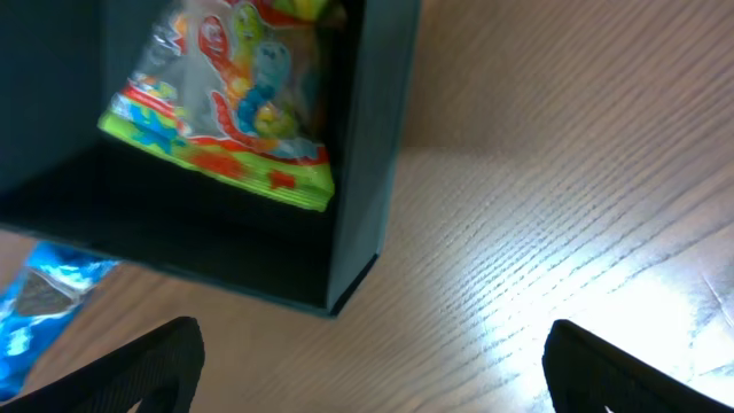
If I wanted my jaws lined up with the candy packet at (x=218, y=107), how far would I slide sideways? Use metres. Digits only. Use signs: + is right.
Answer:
-0.069
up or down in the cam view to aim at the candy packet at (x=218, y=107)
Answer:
up
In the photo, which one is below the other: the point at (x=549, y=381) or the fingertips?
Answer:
the point at (x=549, y=381)
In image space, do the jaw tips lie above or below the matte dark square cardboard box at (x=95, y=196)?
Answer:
below
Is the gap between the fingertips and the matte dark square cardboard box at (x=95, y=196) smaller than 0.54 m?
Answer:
yes
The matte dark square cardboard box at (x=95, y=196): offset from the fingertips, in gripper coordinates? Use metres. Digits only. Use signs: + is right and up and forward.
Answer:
(-0.179, -0.028, 0.148)
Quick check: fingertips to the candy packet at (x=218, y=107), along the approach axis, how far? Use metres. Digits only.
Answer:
0.103
